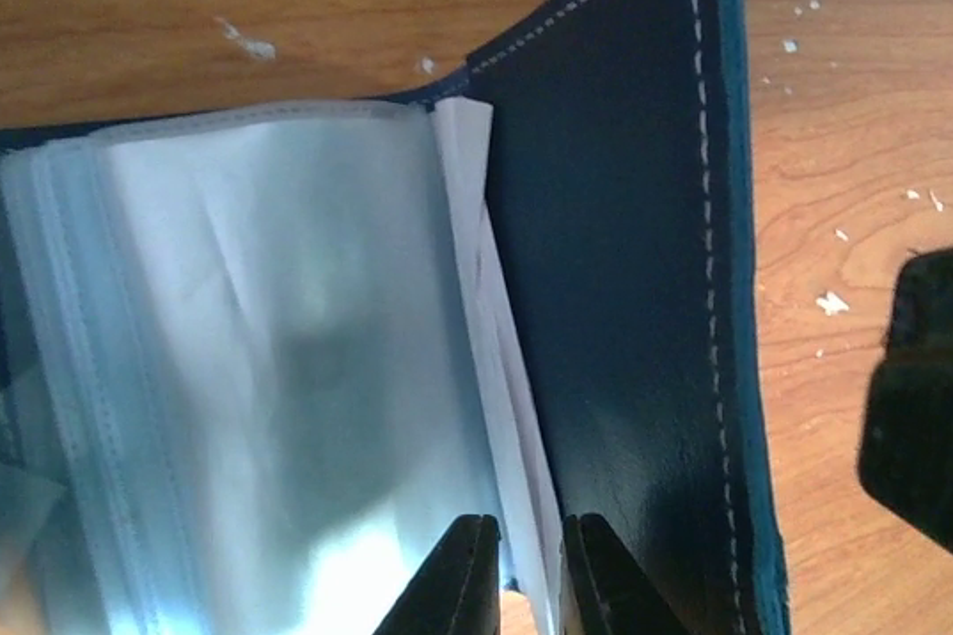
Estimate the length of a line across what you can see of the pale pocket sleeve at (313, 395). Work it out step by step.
Real size: about 6.7 cm
Edges: (64, 447), (474, 362)
Size in the image = sqrt((474 - 64)^2 + (447 - 362)^2) = 419 px
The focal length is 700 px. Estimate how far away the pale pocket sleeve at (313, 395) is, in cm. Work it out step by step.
Distance from the camera = focal length * real size / size in the image = 700 * 6.7 / 419 = 11.2 cm
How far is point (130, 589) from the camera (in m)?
0.11
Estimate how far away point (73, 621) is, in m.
0.11
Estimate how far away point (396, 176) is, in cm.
11.9
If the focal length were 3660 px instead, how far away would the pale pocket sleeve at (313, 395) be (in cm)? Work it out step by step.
Distance from the camera = focal length * real size / size in the image = 3660 * 6.7 / 419 = 58.5 cm
